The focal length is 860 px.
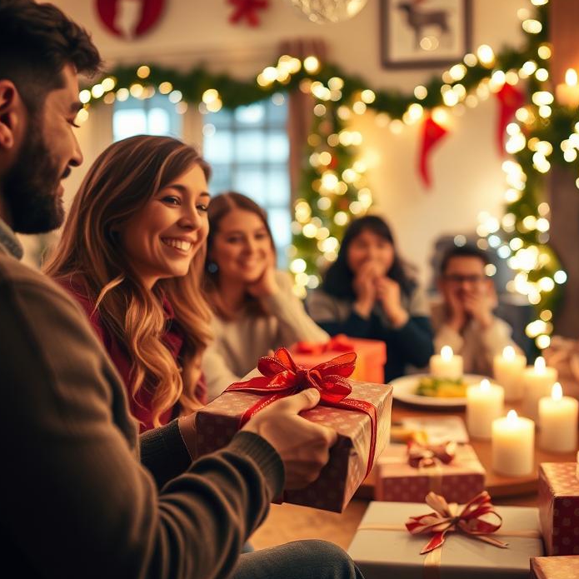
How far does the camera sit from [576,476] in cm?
160

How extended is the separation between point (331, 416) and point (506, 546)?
626 millimetres

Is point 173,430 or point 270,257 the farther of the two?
point 270,257

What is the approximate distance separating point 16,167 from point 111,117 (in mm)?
5277

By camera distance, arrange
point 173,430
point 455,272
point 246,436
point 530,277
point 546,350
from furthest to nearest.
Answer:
point 530,277 > point 455,272 > point 546,350 > point 173,430 > point 246,436

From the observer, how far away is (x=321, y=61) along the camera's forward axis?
5.28 metres

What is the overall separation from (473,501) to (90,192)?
3.30 feet

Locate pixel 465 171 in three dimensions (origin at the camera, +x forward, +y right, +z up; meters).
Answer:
(5.20, 1.07, 0.72)

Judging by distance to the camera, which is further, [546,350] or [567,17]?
[567,17]

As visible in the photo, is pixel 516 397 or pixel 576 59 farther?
pixel 576 59

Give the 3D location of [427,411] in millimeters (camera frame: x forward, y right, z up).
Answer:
(2575, 418, -367)

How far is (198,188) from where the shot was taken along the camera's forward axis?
1.89 meters

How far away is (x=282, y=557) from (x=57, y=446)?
0.63 metres

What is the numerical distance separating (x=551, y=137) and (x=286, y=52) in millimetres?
2022

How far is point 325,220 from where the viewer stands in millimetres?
5265

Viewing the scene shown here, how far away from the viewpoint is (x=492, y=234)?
506cm

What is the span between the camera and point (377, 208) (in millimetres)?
5345

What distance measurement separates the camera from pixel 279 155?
18.9 ft

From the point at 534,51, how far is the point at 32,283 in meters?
4.04

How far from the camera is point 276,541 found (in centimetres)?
221

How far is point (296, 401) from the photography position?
114cm

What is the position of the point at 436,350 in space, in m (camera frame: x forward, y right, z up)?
(3.31, 0.57, -0.24)

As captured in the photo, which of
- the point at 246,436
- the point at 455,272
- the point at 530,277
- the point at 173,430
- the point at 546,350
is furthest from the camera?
the point at 530,277
